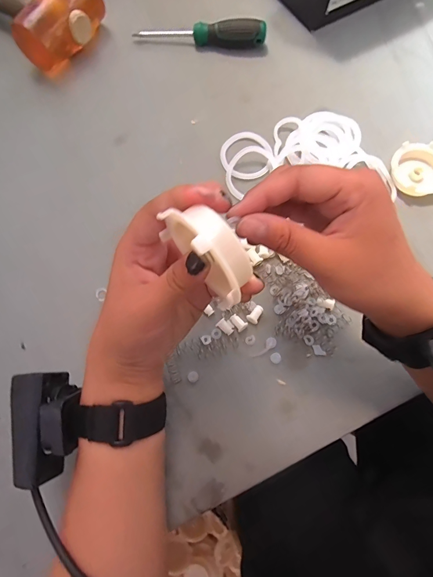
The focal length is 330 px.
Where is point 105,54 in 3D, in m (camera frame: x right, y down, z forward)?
(-0.136, -0.287, 0.406)

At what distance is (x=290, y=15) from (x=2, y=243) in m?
0.445

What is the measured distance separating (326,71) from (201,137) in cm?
18.1

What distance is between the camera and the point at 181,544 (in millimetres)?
622

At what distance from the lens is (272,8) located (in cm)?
42.6

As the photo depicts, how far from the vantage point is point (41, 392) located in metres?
0.217

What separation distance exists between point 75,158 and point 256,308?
0.252 metres

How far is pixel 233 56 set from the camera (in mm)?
406

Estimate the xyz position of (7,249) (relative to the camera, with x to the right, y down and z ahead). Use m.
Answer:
(-0.208, -0.039, 0.329)

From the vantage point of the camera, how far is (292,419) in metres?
0.283

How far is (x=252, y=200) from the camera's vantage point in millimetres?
177

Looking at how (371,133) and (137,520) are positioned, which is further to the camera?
(371,133)

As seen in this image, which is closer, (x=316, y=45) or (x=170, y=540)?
(x=316, y=45)

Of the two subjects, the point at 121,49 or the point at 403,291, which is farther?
the point at 121,49

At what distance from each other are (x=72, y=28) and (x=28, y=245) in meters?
0.253

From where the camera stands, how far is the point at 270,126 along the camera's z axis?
374 millimetres

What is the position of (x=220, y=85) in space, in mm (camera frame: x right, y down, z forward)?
(5, -242, 395)

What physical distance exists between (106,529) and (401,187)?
395 mm

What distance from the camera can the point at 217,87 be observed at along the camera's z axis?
1.292 feet

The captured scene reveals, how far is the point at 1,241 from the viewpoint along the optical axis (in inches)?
12.95

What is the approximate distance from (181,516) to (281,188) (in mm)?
258

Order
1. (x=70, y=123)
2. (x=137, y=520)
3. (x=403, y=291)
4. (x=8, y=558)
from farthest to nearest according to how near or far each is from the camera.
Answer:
(x=70, y=123) > (x=8, y=558) > (x=137, y=520) > (x=403, y=291)

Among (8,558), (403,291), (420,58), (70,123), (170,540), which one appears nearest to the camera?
(403,291)
